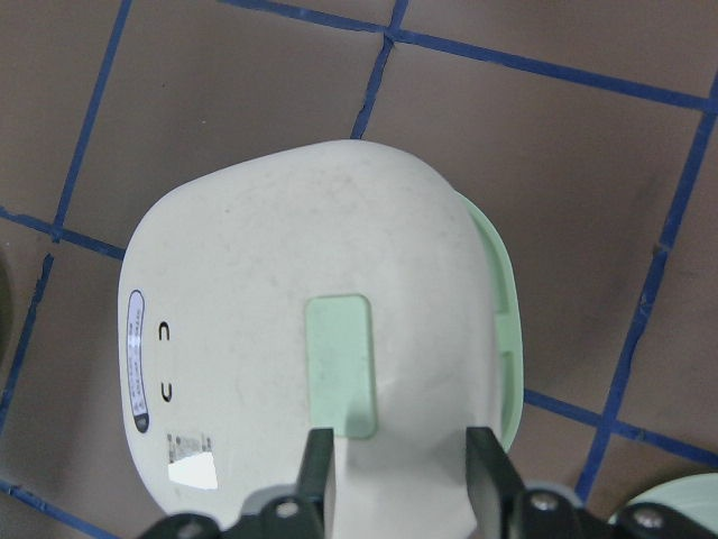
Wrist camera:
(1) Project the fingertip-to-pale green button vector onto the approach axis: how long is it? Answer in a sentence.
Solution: It's 21 millimetres.
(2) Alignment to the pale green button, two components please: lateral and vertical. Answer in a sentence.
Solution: You'd go 19 millimetres to the left and 26 millimetres up.
